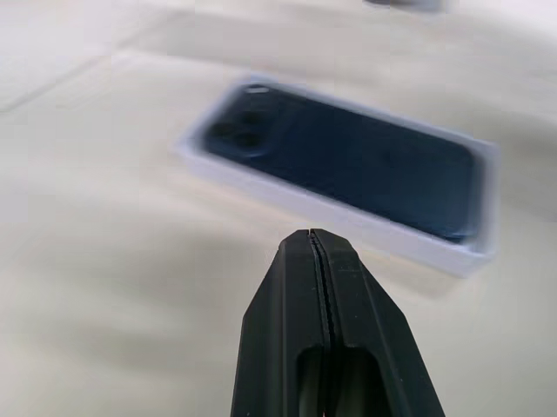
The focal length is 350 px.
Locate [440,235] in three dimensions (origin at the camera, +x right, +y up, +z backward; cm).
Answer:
(7.6, -1.2, -16.1)

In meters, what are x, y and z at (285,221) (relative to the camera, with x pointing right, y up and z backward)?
(0.003, -0.006, -0.176)

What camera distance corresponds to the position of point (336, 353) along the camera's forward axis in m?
0.058

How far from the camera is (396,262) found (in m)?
0.164

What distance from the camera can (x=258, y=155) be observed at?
18.5cm

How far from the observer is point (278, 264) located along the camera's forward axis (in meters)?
0.076

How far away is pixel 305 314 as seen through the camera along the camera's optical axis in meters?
0.062

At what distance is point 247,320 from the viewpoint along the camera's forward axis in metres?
0.067

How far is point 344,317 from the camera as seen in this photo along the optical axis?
2.41 inches

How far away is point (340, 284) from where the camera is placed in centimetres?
6.8

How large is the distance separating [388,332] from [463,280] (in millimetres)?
122

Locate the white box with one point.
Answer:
(336, 216)

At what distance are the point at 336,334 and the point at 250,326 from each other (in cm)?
1.6
